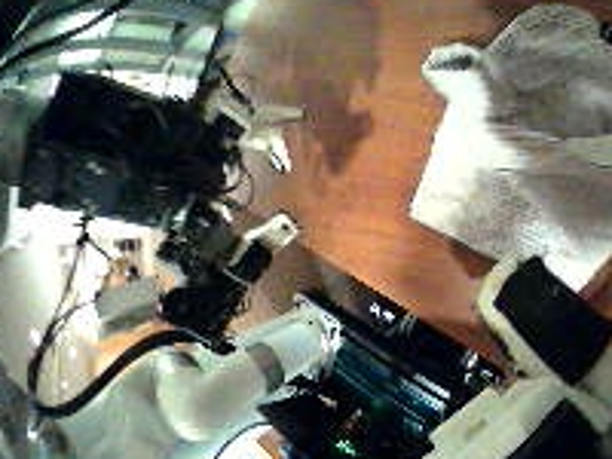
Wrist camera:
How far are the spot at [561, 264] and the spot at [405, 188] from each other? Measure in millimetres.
Best guess: 191 millimetres.
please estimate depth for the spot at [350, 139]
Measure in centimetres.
I'd say 32.2 centimetres.
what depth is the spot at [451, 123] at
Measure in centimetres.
Estimated at 21.0 centimetres.
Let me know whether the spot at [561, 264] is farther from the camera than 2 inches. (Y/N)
Y
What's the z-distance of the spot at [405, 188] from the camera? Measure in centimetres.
26.5 centimetres.
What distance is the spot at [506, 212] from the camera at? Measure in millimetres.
175 millimetres, roughly.
